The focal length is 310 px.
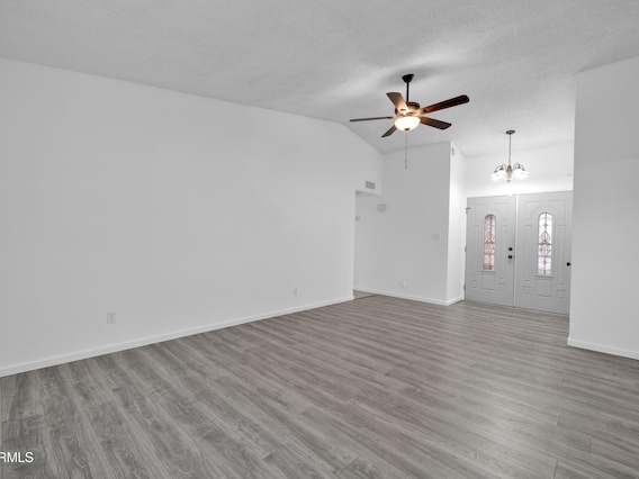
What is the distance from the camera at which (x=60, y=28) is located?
266cm

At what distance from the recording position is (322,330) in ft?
15.1

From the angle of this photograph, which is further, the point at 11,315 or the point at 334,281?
the point at 334,281

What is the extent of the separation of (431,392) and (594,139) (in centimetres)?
377

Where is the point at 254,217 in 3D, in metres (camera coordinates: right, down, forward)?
(-1.02, -0.35, 4.92)

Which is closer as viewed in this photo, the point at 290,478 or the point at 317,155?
the point at 290,478

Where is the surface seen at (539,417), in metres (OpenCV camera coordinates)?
(1.71, 1.38, 2.47)

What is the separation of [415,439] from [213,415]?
1492mm

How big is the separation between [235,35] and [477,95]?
11.1ft

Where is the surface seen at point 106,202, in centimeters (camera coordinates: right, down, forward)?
(-243, -42, 352)

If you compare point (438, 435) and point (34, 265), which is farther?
point (34, 265)

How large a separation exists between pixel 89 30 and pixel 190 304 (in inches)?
123

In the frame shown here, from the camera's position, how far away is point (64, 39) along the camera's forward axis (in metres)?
2.81

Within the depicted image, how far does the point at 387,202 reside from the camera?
7.29 metres

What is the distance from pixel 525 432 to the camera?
227 cm

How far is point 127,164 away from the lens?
12.0 ft

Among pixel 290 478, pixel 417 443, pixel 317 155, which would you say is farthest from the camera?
pixel 317 155

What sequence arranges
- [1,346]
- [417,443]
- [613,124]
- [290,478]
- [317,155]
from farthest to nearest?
[317,155] → [613,124] → [1,346] → [417,443] → [290,478]

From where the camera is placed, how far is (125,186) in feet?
12.0

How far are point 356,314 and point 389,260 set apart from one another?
2098 millimetres

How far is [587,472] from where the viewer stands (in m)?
1.89

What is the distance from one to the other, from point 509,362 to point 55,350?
4.90 m

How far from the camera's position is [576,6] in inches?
111
